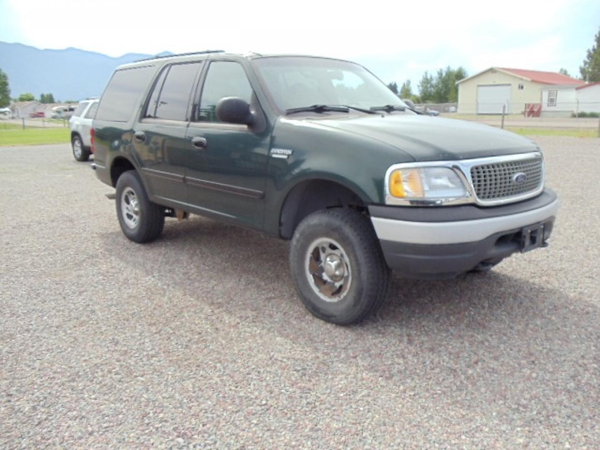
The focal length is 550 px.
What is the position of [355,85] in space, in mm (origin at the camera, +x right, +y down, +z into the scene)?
(502, -1263, 4941)

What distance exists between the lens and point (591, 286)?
14.7 feet

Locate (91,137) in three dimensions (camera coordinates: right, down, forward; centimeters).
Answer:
(-247, -103, 648)

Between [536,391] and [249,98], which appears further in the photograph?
[249,98]

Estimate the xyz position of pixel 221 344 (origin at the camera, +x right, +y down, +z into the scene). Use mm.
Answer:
(-508, 780, 3561)

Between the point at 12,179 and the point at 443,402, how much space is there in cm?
1153

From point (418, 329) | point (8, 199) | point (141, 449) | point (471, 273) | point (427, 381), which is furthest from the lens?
point (8, 199)

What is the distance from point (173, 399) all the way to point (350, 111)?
2.60 metres

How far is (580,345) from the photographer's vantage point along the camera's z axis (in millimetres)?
3471

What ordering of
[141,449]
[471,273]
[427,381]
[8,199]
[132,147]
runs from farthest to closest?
[8,199], [132,147], [471,273], [427,381], [141,449]

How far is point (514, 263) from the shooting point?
5.09 meters

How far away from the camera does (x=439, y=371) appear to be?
10.4 ft

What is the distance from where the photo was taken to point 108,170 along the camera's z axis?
6180mm

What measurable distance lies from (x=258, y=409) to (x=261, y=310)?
1.35m

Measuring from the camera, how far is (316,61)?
16.3 feet

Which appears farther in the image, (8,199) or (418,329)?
(8,199)

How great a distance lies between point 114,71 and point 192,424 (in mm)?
5010

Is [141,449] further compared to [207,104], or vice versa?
[207,104]

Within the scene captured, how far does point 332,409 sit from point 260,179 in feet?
6.26

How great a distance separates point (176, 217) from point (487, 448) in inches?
164

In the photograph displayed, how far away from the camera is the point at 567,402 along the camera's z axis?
284 centimetres

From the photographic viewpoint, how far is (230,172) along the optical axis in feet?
14.4

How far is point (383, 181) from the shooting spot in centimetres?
335
